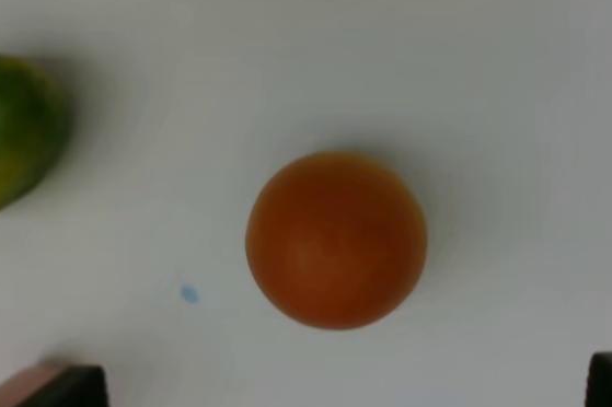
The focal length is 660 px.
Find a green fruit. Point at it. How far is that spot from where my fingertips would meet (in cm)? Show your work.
Where the fingertips would meet: pixel (348, 394), depth ≈ 12.0 cm
Green fruit: pixel (22, 108), depth ≈ 23.1 cm
Forward = object depth − fingertip depth = 23.1 − 12.0 = 11.1 cm
Right of the fingertips ≈ -10.9 cm
Down from the fingertips ≈ -7.1 cm
Total distance = √(forward² + right² + down²) = √(11.1² + (-10.9)² + (-7.1)²) = 17.1 cm
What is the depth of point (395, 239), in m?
0.227
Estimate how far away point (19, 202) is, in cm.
28.2
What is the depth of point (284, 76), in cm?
26.8
